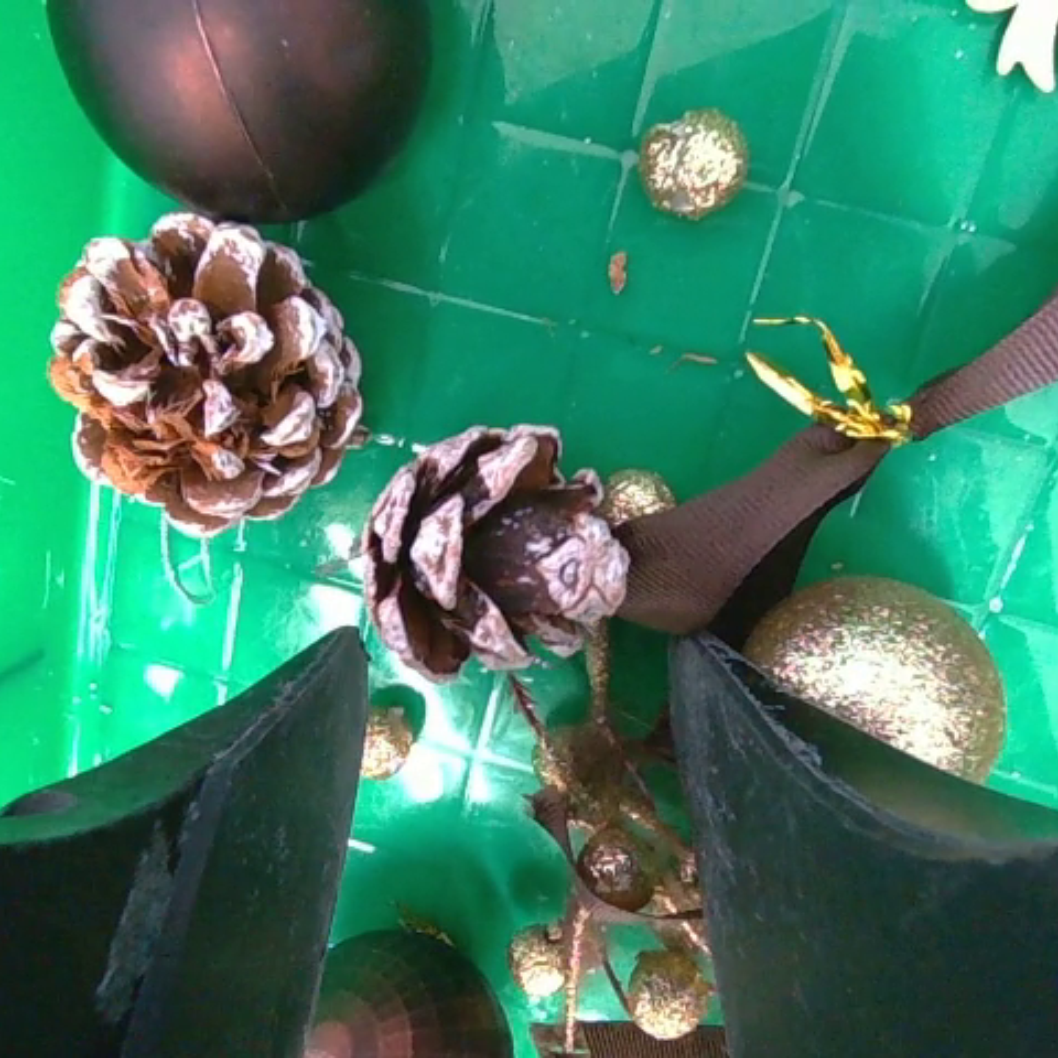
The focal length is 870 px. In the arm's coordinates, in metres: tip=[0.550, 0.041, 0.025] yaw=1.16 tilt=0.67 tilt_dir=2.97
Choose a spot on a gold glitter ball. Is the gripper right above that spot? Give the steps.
Gold glitter ball: pixel (882, 655)
Going straight down, the gripper lands at: (520, 635)
Gap right in the picture ≈ 0.055 m
Gap up in the picture ≈ 0.011 m (measured in the arm's xy plane; from this camera angle, the point appears below the landing spot)
Picture right, in the arm's axes = (cos(yaw), sin(yaw)) = (cos(1.16), sin(1.16)) = (0.399, 0.917)
Picture up, in the arm's axes = (-sin(yaw), cos(yaw)) = (-0.917, 0.399)
Move = gap right × picture right + gap up × picture up = 0.055 × (0.399, 0.917) + 0.011 × (-0.917, 0.399) = (0.012, 0.055) m
Goal = tip + move = (0.550, 0.041) + (0.012, 0.055) = (0.562, 0.096) m
Distance to move = √(0.012² + 0.055²) = 0.056 m
Lined up (within 0.02 m)? 0.056 ≥ 0.02, so no
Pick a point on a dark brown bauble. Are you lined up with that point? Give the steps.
Dark brown bauble: pixel (261, 111)
Going straight down, the gripper lands at: (520, 635)
Gap right in the picture ≈ -0.022 m
Gap up in the picture ≈ 0.079 m
Picture right, in the arm's axes = (cos(yaw), sin(yaw)) = (cos(1.16), sin(1.16)) = (0.399, 0.917)
Picture up, in the arm's axes = (-sin(yaw), cos(yaw)) = (-0.917, 0.399)
Move = gap right × picture right + gap up × picture up = -0.022 × (0.399, 0.917) + 0.079 × (-0.917, 0.399) = (-0.081, 0.011) m
Goal = tip + move = (0.550, 0.041) + (-0.081, 0.011) = (0.469, 0.052) m
Distance to move = √((-0.081)² + 0.011²) = 0.082 m
Lined up (within 0.02 m)? 0.082 ≥ 0.02, so no
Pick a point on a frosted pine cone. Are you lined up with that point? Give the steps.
Frosted pine cone: pixel (208, 369)
Going straight down, the gripper lands at: (520, 635)
Gap right in the picture ≈ -0.036 m
Gap up in the picture ≈ 0.049 m
Picture right, in the arm's axes = (cos(yaw), sin(yaw)) = (cos(1.16), sin(1.16)) = (0.399, 0.917)
Picture up, in the arm's axes = (-sin(yaw), cos(yaw)) = (-0.917, 0.399)
Move = gap right × picture right + gap up × picture up = -0.036 × (0.399, 0.917) + 0.049 × (-0.917, 0.399) = (-0.059, -0.013) m
Goal = tip + move = (0.550, 0.041) + (-0.059, -0.013) = (0.491, 0.028) m
Distance to move = √((-0.059)² + (-0.013)²) = 0.060 m
Lined up (within 0.02 m)? 0.060 ≥ 0.02, so no
